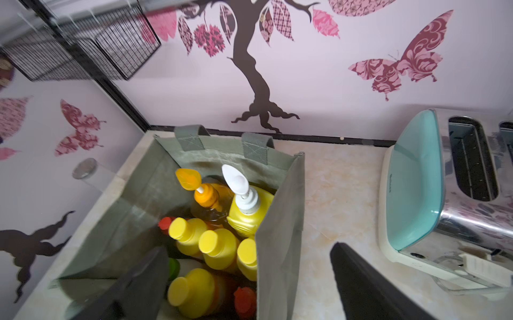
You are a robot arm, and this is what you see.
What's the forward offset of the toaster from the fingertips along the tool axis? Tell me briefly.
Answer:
Estimated 5.0 inches.
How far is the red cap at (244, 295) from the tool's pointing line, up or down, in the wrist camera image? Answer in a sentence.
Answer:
Jog 6.7 inches down.
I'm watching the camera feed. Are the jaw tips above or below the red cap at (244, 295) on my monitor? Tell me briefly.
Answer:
In the picture, the jaw tips are above the red cap at (244, 295).
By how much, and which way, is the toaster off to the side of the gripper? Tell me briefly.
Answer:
Something like 10.7 inches right.
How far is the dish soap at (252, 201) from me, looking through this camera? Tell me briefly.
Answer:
Close to 10.2 inches.
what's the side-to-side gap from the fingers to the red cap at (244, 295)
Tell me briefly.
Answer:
Maybe 0.3 inches left.
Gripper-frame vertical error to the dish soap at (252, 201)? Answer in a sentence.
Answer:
It's 3.4 inches down in the gripper's frame.
